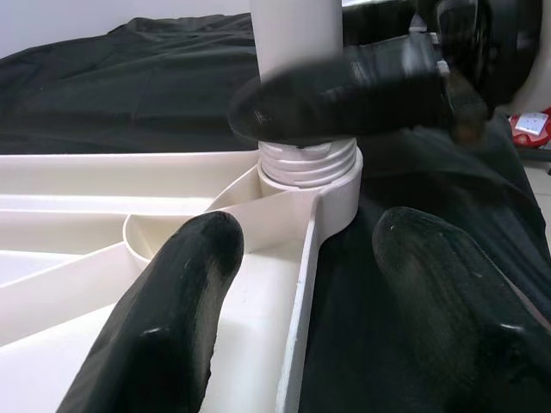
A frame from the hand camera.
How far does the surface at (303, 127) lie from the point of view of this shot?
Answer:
Roughly 5.0 inches.
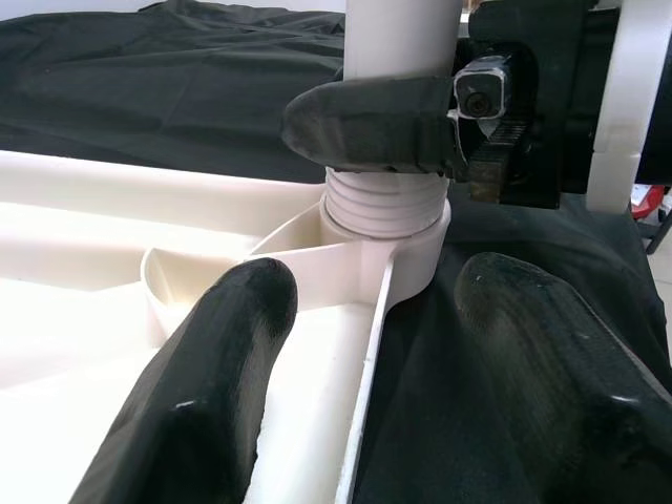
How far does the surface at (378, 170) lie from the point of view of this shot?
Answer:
Roughly 5.2 inches.
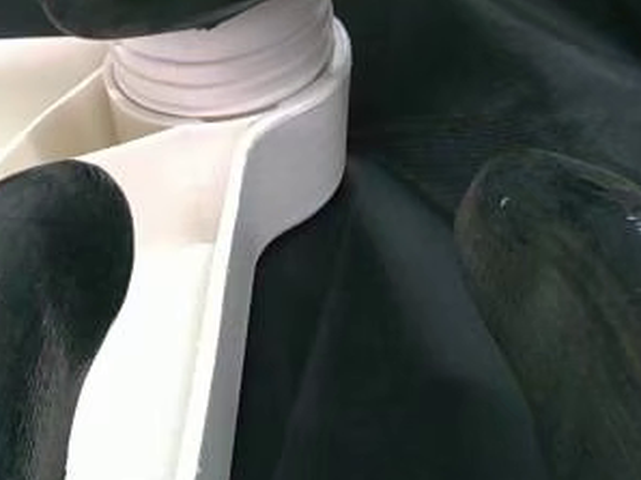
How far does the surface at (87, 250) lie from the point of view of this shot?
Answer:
Roughly 3.3 inches.
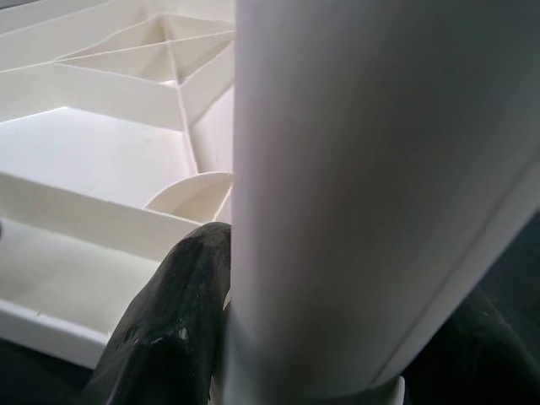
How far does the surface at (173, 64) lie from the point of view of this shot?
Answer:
Roughly 11.1 inches.
